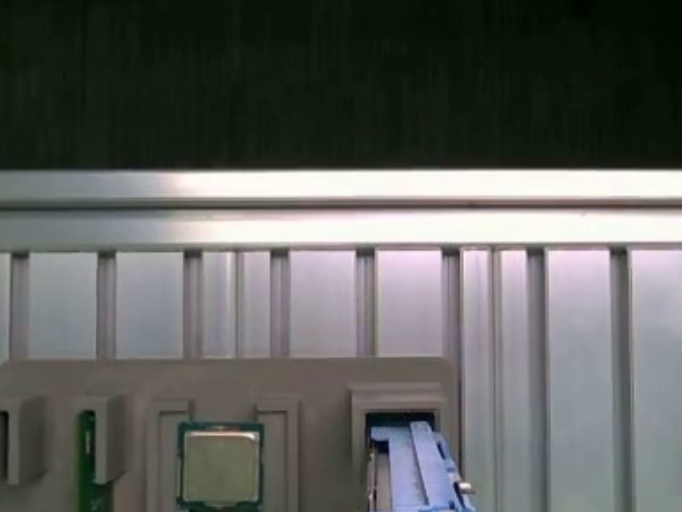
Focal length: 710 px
- Hey, how wide's the small square chip? Round it.
- 4 centimeters
- what depth is the small square chip at
Round it.
- 30 centimeters
